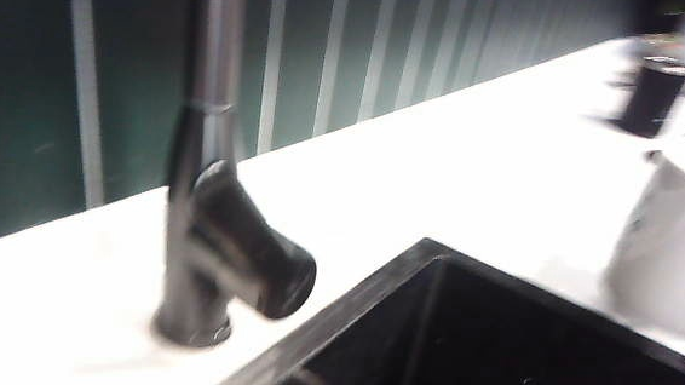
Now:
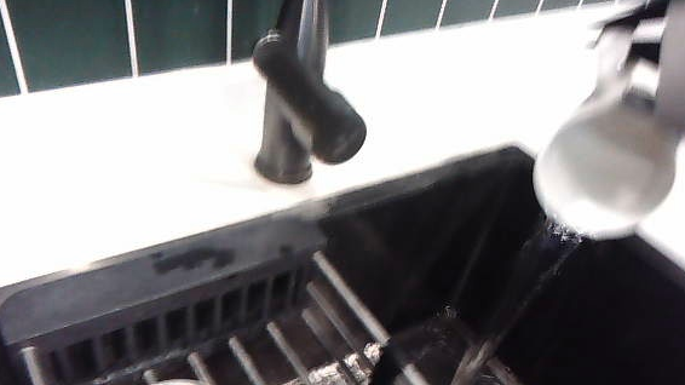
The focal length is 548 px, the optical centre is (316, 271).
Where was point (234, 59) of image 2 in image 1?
[101, 201]
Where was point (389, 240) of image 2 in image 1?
[337, 382]
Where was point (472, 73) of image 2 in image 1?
[354, 171]
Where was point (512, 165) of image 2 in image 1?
[441, 261]
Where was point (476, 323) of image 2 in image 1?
out of view
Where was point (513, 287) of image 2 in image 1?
out of view
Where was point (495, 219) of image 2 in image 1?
[428, 323]
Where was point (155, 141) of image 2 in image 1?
[3, 330]
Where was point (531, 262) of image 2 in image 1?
[479, 362]
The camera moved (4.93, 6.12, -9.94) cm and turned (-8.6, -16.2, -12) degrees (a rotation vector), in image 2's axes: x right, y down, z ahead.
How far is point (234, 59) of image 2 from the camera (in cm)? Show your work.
In image 1: (101, 201)
Lens distortion: small
Without the rotation = (101, 201) rotated by (8.6, 16.2, 12) degrees = (288, 96)
Disparity in x = 288 - 234 = 54 px
Pixels from centre = 288 - 316 = -28 px
Depth = (focal length * move right - pixels from centre * move ahead) / disparity = (548 * 4.93 - (-28) * (-9.94)) / 54 = (2701.64 - 278.32) / 54 = 2423.32 / 54 = 44.9 cm
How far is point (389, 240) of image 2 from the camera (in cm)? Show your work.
In image 1: (337, 382)
Lens distortion: small
Without the rotation = (337, 382) rotated by (8.6, 16.2, 12) degrees = (479, 320)
Disparity in x = 479 - 389 = 90 px
Pixels from centre = 479 - 316 = 163 px
Depth = (focal length * move right - pixels from centre * move ahead) / disparity = (548 * 4.93 - 163 * (-9.94)) / 90 = (2701.64 - (-1620.22)) / 90 = 4321.86 / 90 = 48.0 cm
